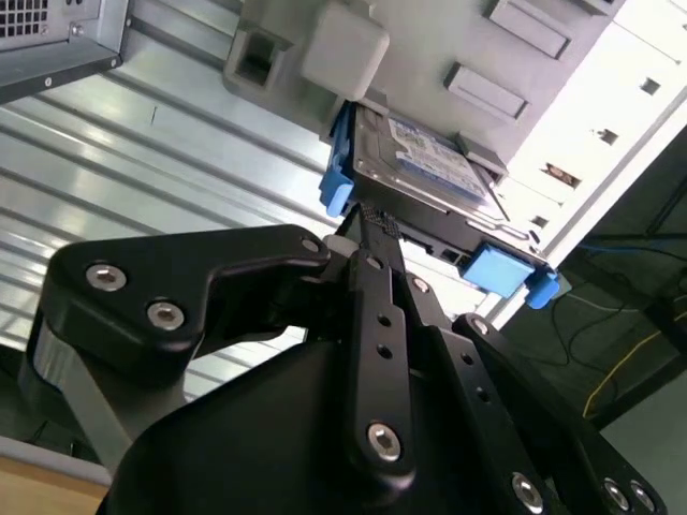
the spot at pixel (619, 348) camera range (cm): 148.7
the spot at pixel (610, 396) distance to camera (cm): 161.0
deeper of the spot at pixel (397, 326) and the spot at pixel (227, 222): spot at pixel (227, 222)
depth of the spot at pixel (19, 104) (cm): 32.3
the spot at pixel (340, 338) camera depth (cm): 9.6
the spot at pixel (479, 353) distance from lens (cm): 10.9
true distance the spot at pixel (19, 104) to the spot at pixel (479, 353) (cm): 38.1
